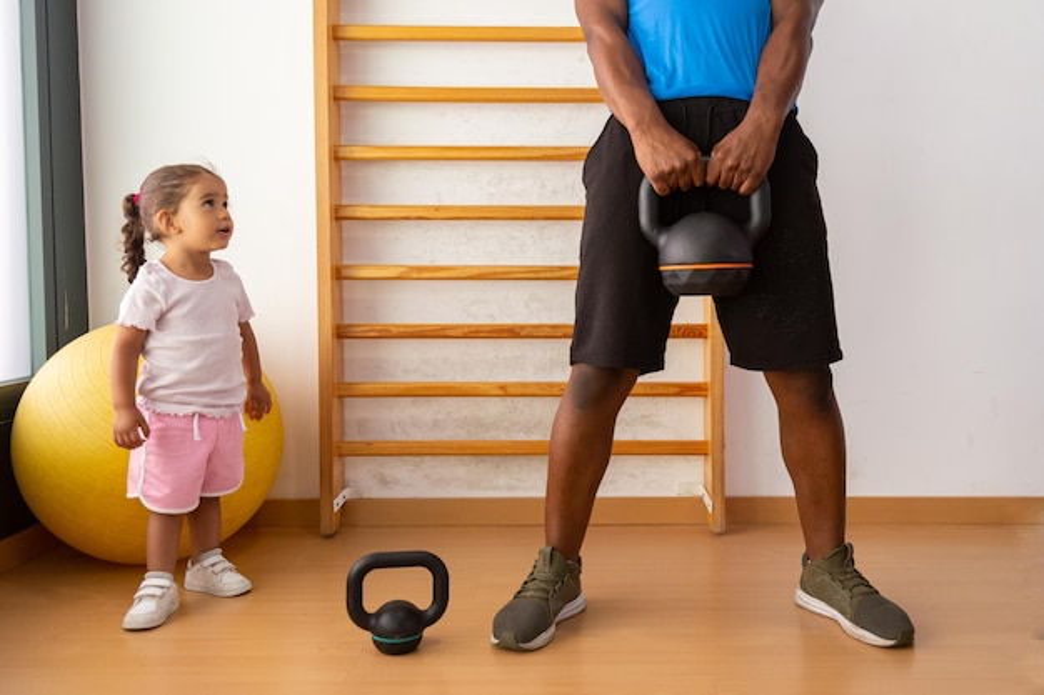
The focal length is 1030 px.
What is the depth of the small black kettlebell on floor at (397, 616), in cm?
183.3
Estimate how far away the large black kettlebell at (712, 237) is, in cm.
177.8
